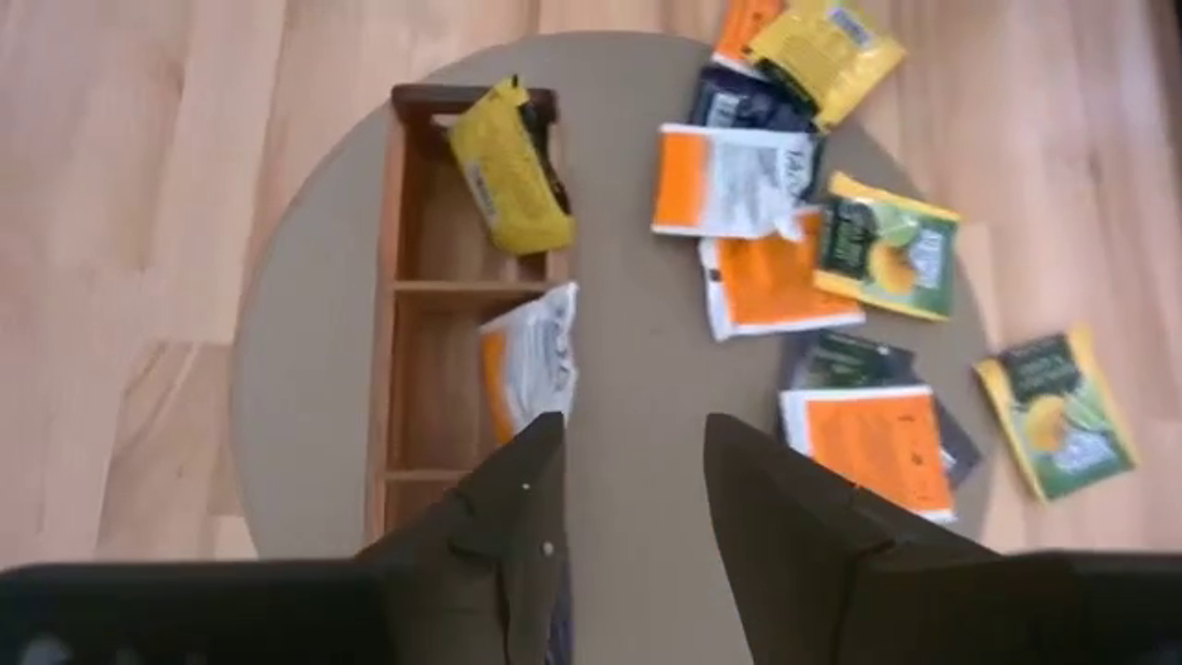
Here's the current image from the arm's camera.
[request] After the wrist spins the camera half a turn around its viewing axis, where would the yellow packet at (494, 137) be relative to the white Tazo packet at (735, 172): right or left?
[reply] right
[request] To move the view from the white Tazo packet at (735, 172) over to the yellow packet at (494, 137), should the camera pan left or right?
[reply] left
